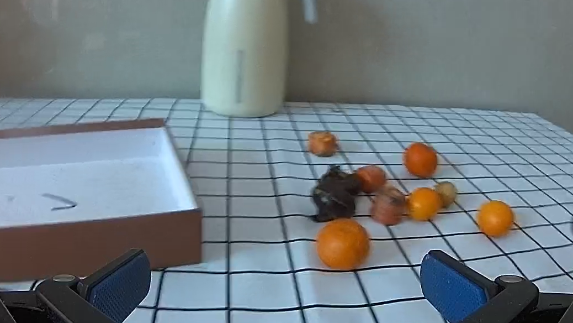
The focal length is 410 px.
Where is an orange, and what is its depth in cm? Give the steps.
Position in the image: (343, 241)
Edges: (316, 244), (369, 244)
Size in pixels = 369 − 316 = 53 px
Real size ≈ 3.9 cm
Depth = focal length × real size ÷ size in pixels = 410 × 3.9 ÷ 53 = 30.2 cm
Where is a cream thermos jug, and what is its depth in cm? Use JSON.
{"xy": [245, 25], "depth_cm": 58.7}
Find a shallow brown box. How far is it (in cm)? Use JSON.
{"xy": [15, 204], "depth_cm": 33.3}
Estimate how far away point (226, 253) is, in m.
0.315
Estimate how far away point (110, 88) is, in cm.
71.8
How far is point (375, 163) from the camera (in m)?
0.510
